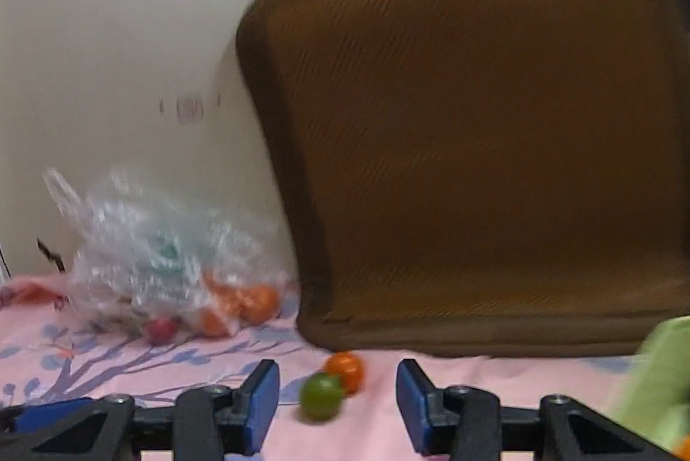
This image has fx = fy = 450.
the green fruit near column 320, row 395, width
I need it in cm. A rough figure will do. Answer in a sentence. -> The real-world width of the green fruit near column 320, row 395 is close to 3 centimeters.
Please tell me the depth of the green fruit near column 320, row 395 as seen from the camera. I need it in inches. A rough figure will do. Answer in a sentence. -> The z-distance from the camera to the green fruit near column 320, row 395 is 11 inches.
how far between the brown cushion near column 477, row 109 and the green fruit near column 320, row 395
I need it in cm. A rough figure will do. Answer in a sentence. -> The Euclidean distance from the brown cushion near column 477, row 109 to the green fruit near column 320, row 395 measures 24 centimeters.
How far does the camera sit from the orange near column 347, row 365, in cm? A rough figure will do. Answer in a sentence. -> Along the camera's viewing axis, the orange near column 347, row 365 is 29 centimeters out.
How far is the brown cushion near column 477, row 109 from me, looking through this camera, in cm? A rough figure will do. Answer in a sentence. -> The depth of the brown cushion near column 477, row 109 is 32 centimeters.
